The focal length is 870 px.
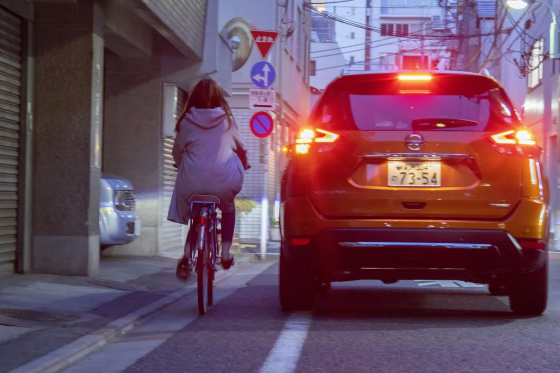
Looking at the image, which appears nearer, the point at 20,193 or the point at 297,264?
the point at 297,264

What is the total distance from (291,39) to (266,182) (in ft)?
46.4

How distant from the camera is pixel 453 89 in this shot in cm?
596

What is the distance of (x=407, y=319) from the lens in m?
6.18

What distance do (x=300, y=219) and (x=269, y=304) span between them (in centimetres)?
157

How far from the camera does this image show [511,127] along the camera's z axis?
5.83 metres

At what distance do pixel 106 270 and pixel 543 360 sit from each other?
20.7ft

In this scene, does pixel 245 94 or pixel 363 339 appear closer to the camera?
pixel 363 339

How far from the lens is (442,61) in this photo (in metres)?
57.4

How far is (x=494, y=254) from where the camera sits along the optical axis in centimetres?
562

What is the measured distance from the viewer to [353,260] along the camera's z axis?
18.7 ft

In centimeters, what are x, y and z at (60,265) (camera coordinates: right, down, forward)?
(-226, 82, 896)

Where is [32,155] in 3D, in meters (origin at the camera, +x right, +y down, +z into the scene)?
(-2.59, -0.33, 9.08)

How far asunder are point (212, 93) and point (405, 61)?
2.77 meters

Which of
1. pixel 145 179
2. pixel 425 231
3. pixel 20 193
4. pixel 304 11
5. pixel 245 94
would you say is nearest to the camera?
pixel 425 231

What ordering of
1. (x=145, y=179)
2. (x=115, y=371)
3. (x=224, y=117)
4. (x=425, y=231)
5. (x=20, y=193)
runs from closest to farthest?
(x=115, y=371) → (x=425, y=231) → (x=224, y=117) → (x=20, y=193) → (x=145, y=179)

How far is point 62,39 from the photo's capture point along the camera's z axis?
9.09m

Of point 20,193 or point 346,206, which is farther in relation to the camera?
point 20,193

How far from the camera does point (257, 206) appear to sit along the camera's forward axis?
845 inches

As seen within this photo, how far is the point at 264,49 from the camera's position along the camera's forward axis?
13.7m

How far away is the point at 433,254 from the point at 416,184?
46 centimetres

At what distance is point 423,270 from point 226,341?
1.41 meters

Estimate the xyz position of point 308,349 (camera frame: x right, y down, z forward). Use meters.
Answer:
(0.16, 0.92, 4.94)
